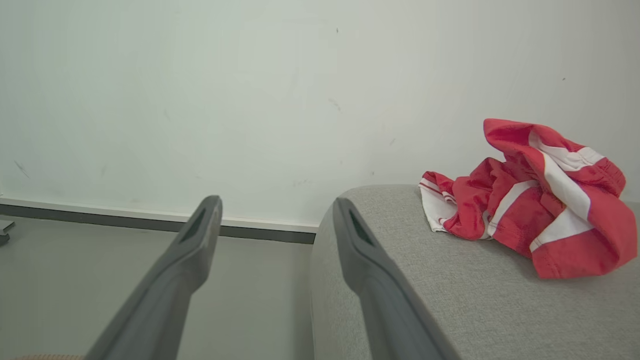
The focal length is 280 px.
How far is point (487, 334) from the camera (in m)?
0.25
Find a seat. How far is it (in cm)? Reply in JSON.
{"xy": [461, 304], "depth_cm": 27.7}
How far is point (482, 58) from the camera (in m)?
0.63
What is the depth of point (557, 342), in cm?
23.2
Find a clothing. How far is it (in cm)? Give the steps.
Pixel: (536, 200)
Opposite edges: (514, 250), (563, 137)
Span in pixels = √((563 - 514)² + (250 - 137)²) = 123 px
Actual span ≈ 13.1 cm
Distance from the camera = focal length · actual span / span in pixels = 280 · 13.1 / 123 = 29.8 cm
